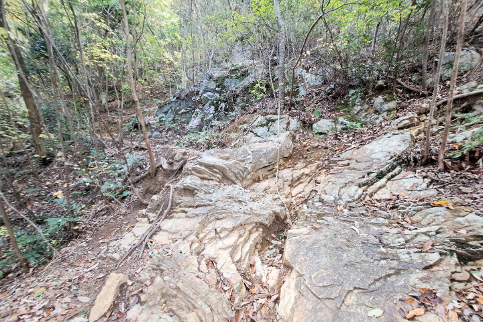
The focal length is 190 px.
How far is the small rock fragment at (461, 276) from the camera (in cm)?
207.0
